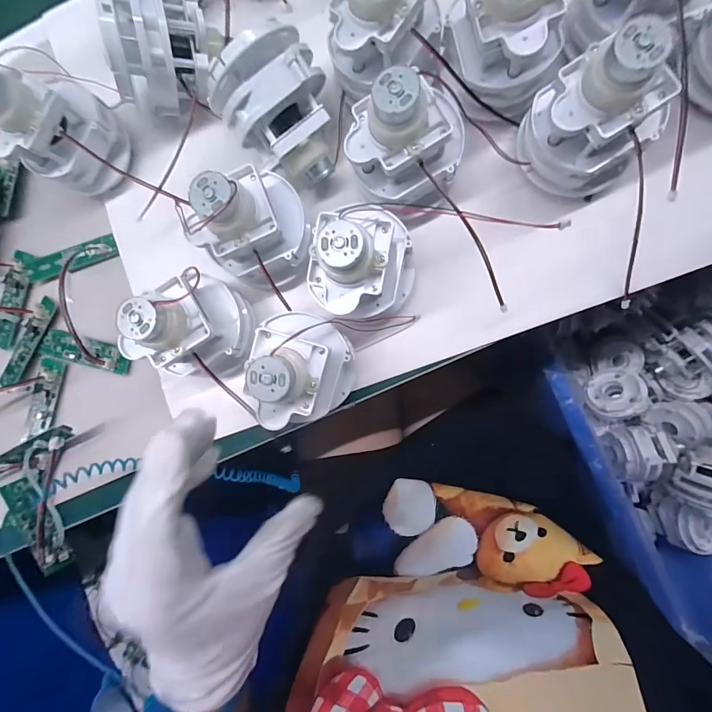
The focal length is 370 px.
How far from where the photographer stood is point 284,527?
157 millimetres

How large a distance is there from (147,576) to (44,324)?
0.255 m

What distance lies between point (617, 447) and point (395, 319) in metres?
0.425

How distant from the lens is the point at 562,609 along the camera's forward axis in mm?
198

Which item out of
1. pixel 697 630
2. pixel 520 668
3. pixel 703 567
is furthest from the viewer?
pixel 703 567

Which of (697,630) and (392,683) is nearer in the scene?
(392,683)

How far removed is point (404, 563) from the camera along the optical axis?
0.288 m

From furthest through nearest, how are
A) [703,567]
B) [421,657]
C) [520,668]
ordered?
[703,567] → [421,657] → [520,668]

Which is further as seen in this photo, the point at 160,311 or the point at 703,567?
the point at 703,567

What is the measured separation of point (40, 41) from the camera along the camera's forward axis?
30.0 cm

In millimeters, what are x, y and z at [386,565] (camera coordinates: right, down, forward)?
(24, 166, 290)

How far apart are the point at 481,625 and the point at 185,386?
9.93 inches

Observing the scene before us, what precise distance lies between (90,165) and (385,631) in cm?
37.7

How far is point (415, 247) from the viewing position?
0.863 ft

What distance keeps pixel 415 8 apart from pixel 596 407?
1.626ft

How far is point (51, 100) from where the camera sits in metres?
0.236

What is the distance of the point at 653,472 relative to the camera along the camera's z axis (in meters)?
0.464

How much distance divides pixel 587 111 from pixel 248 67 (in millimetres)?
189

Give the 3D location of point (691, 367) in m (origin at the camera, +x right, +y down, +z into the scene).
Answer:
(0.479, 0.017, 0.521)

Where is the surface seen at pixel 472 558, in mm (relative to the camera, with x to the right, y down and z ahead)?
(87, 151, 272)

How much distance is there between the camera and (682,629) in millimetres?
385

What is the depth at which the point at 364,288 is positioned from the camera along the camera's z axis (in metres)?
0.208

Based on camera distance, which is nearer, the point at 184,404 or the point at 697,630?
the point at 184,404
